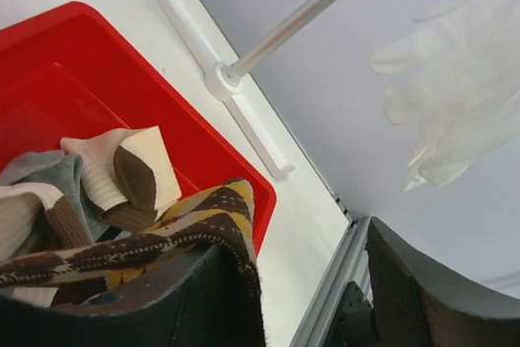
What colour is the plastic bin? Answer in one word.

Red

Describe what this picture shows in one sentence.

A dark gripper is over a plastic bin holding several knitted fabric items that look like socks, with a patterned one stretched up near the gripper.

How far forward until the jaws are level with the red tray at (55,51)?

about 10.1 in

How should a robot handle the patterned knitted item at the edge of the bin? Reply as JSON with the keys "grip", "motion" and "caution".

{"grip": "pinch a fold of the fabric firmly", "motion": "lift it slowly straight up", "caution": "check that no other fabric items come up with it"}

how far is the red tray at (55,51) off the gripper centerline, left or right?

left: 9.7 in

